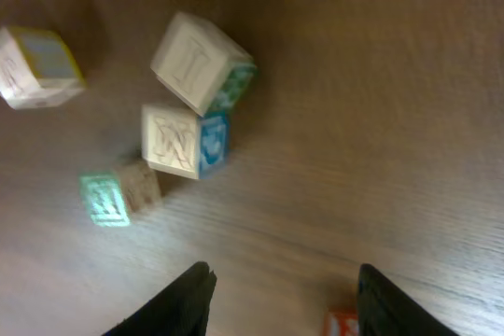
To the gripper's fingertips, which is closer: the green-faced cube near (119, 190) or the pale cube near (33, 70)? Return JSON.
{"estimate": "green-faced cube"}
If the robot picked up the pale-wood lettered cube near (203, 65), which way would it have to carry it in the image to reach the green-faced cube near (119, 190), down or up? Return JSON.
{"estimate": "down"}
Would a person carrying the pale-wood lettered cube near (203, 65) over to the pale cube near (33, 70) have to move it toward the right or the left side of the photo? Return JSON.
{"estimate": "left"}
